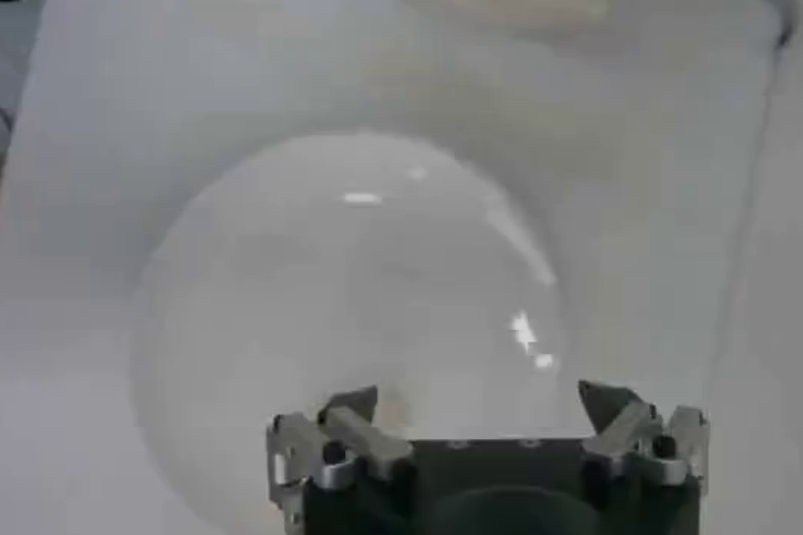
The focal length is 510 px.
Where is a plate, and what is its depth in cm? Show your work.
Position in the image: (349, 295)
Opposite edges: (138, 381), (546, 254)
Size in pixels = sqrt((546 - 138)^2 + (381 - 254)^2) = 427 px
Actual size: about 29.7 cm
Depth = focal length * actual size / size in pixels = 510 * 29.7 / 427 = 35.5 cm
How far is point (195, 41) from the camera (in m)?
0.34
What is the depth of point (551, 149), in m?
0.42
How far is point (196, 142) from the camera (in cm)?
34.1
